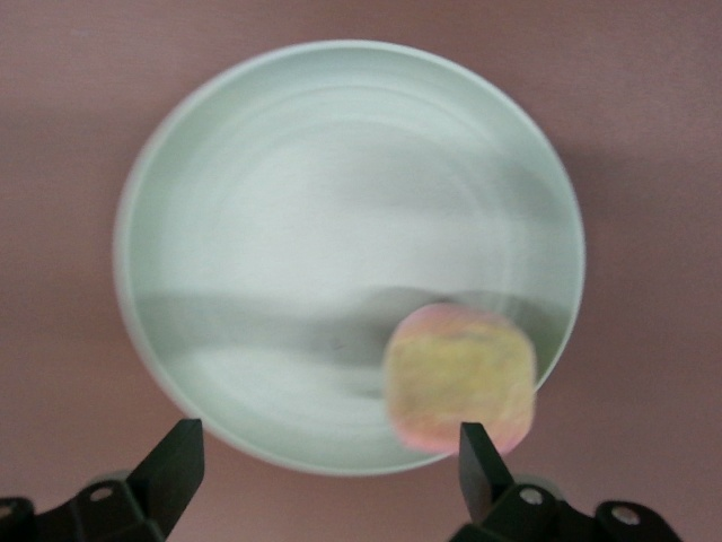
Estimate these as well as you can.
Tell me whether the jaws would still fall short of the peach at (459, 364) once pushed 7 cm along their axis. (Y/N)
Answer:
N
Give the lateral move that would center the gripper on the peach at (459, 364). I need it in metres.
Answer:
0.053 m right
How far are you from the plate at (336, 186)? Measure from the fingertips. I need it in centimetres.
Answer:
11.6 cm
